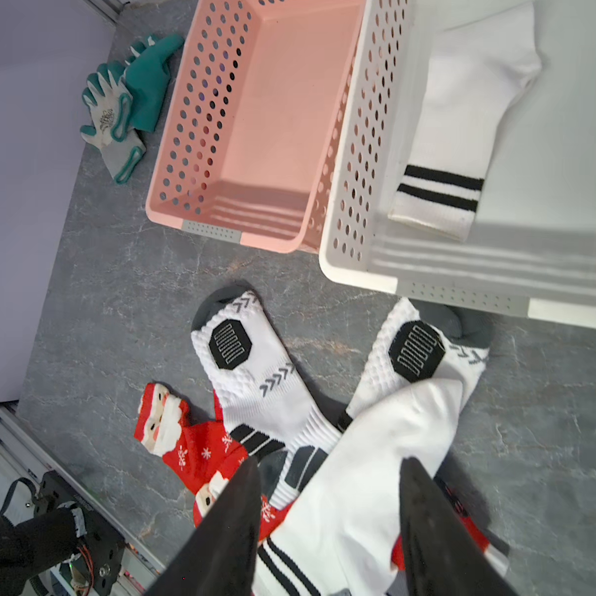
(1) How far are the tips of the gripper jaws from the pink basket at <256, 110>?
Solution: Estimated at 41.9 cm.
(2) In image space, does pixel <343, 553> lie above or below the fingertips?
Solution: In the picture, pixel <343, 553> is below the fingertips.
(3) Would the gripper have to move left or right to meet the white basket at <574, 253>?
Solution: Right, judging by the image.
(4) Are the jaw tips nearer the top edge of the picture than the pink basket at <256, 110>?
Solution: No.
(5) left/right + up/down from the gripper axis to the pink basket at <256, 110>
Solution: The gripper should go 9.1 cm to the left and 8.8 cm up.
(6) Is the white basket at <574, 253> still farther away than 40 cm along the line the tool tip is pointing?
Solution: No.
